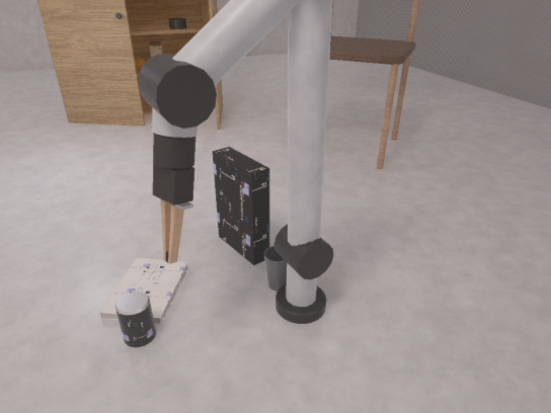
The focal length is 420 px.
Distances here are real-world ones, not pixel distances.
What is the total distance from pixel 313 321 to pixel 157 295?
0.40 meters

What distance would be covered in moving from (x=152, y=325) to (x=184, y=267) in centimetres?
24.5

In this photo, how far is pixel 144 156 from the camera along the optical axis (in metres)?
1.90

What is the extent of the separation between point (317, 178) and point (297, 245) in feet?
0.55

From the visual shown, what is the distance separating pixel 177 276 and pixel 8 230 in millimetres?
659

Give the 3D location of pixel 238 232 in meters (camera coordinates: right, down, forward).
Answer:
(-0.109, 0.077, 1.216)

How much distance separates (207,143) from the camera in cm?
205.1

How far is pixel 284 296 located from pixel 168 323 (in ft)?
0.95

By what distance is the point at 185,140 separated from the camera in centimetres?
69.1

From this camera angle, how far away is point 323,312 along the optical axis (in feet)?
3.36

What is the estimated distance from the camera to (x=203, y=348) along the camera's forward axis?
93.7 centimetres

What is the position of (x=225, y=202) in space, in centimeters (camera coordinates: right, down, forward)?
(-14.8, -0.9, 122.4)

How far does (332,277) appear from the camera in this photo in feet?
3.81

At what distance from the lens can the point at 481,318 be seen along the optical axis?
3.370ft

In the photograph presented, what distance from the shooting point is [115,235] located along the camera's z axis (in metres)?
1.34

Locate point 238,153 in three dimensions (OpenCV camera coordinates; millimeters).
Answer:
(-105, -148, 1176)

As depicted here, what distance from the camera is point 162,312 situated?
100.9 cm

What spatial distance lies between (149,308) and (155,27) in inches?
76.74
